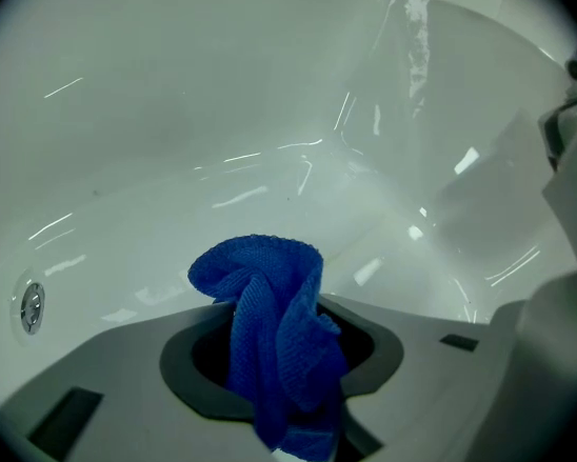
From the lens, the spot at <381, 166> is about 10.2 in away.
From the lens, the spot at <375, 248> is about 8.5 in away.
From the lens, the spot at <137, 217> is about 5.7 in away.
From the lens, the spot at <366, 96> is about 9.1 in away.
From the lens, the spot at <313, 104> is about 9.4 in away.
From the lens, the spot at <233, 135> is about 7.7 in away.
